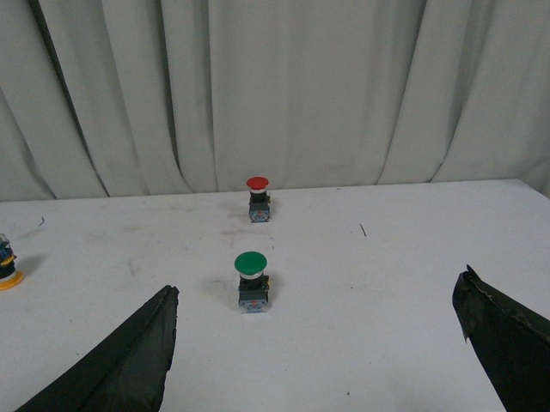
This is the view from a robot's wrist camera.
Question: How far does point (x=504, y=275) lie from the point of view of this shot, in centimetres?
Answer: Point (x=504, y=275) sits about 47.5 centimetres away.

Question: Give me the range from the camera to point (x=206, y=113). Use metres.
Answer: 0.613 metres or so.

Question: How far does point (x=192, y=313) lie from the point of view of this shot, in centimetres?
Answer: 43.4 centimetres or so.

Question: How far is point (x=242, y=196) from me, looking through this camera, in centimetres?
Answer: Roughly 69.8 centimetres.

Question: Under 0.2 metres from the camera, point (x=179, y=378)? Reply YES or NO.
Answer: NO

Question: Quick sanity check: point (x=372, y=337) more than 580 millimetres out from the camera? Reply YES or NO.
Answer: NO

